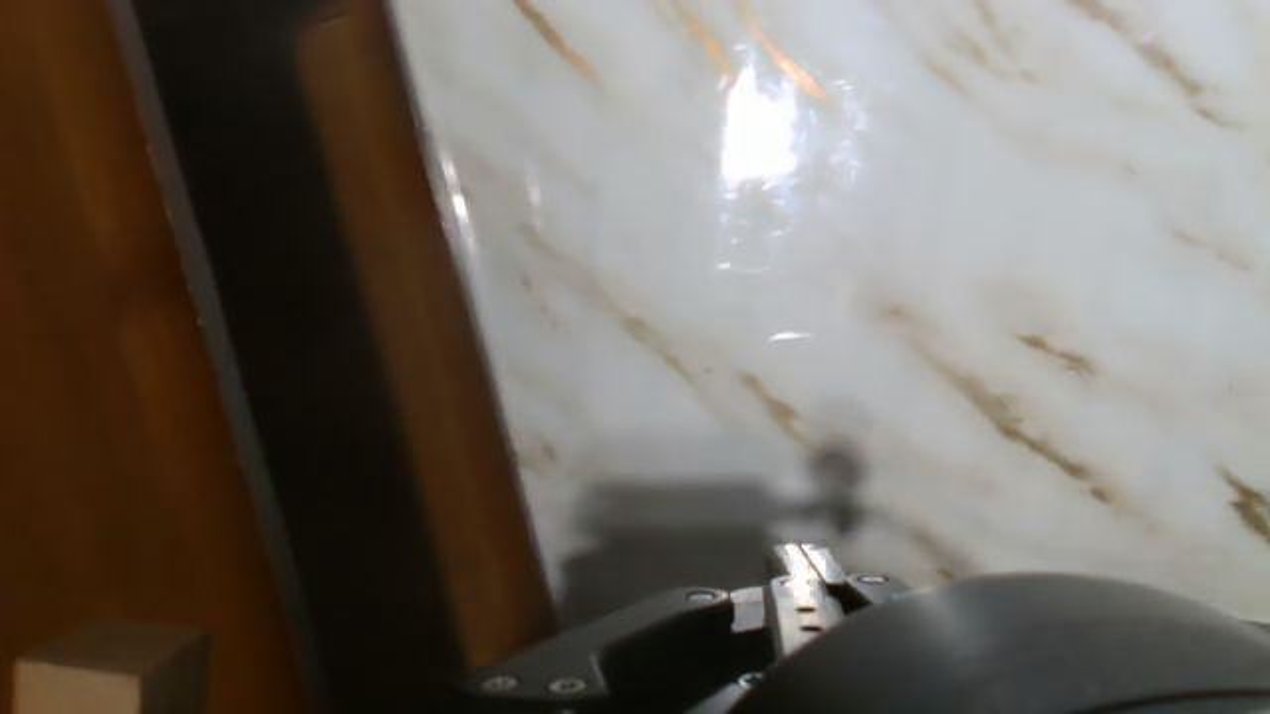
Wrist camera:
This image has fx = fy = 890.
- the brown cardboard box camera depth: 8.2 inches
